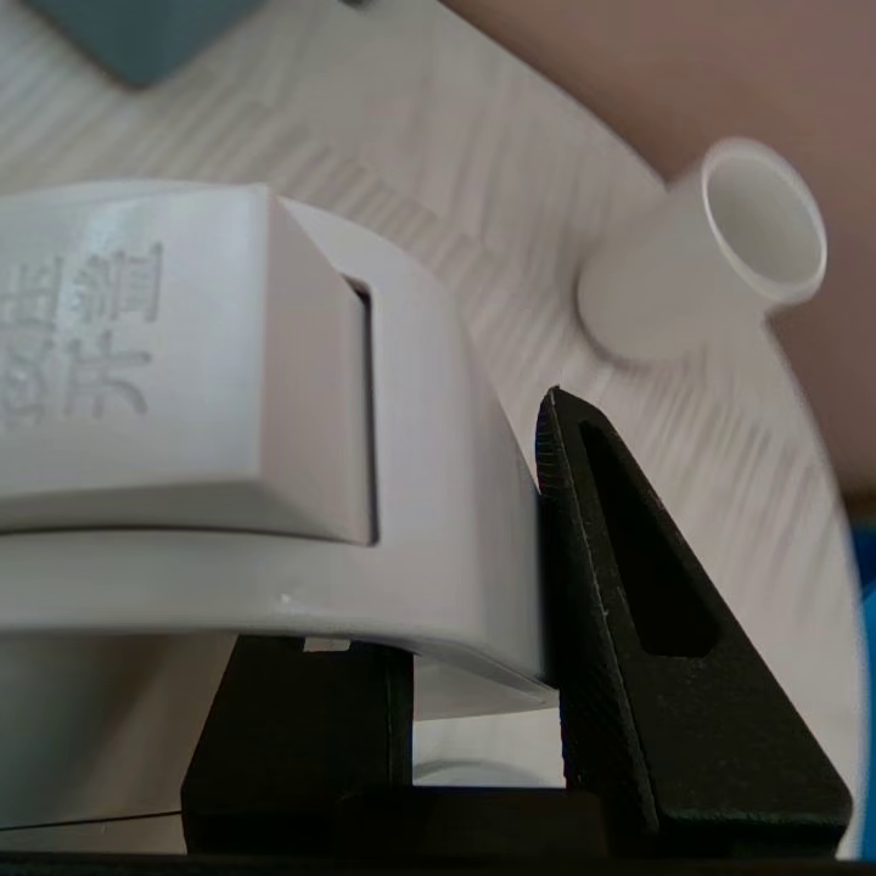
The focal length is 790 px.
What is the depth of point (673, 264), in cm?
36.4
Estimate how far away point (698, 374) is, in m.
0.447
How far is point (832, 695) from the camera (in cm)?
41.8
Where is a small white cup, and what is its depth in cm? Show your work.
Location: (713, 263)
Edges: (654, 208), (753, 323)
Span in pixels = √((753 − 654)² + (323 − 208)²) = 152 px
Physical span ≈ 7.2 cm
Depth = focal length × physical span / span in pixels = 790 × 7.2 / 152 = 37.4 cm
